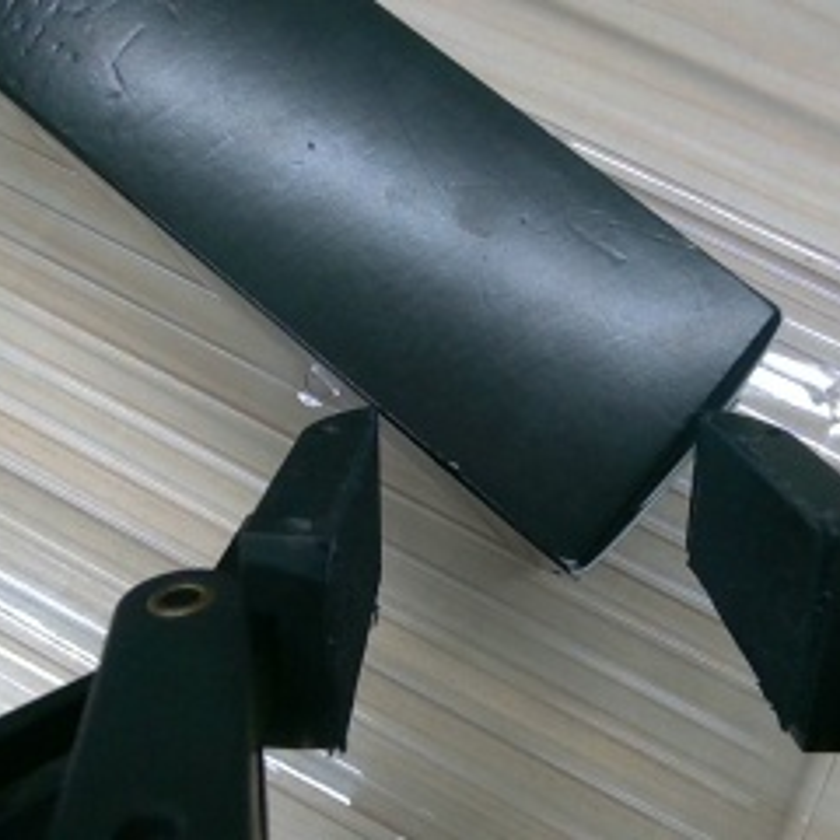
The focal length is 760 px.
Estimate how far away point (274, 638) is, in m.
0.07
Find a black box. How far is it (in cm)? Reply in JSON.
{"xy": [400, 229], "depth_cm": 11.5}
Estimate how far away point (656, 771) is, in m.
0.15
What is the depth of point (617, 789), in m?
0.15
